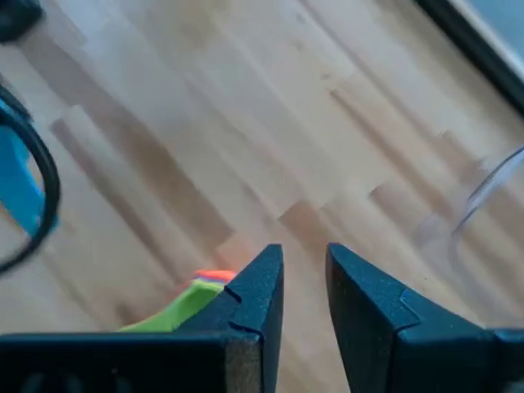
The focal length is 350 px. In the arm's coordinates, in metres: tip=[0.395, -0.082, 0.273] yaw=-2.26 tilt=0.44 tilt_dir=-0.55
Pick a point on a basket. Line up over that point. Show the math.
Basket: at (509, 187)
Where the gripper would land: (300, 233)
Offset right in the picture ≈ 0.229 m
Offset up in the picture ≈ 0.053 m
Picture right, in the arm's axes = (cos(yaw), sin(yaw)) = (cos(-2.26), sin(-2.26)) = (-0.636, -0.772)
Picture up, in the arm's axes = (-sin(yaw), cos(yaw)) = (0.772, -0.636)
Move = offset right * picture right + offset up * picture up = 0.229 * (-0.636, -0.772) + 0.053 * (0.772, -0.636) = (-0.105, -0.210) m
Goal = tip + move = (0.395, -0.082) + (-0.105, -0.210) = (0.290, -0.292) m
Length of the move = sqrt((-0.105)^2 + (-0.210)^2) = 0.235 m
Lined up to begin with (within 0.02 m)? 0.235 >= 0.02, so no
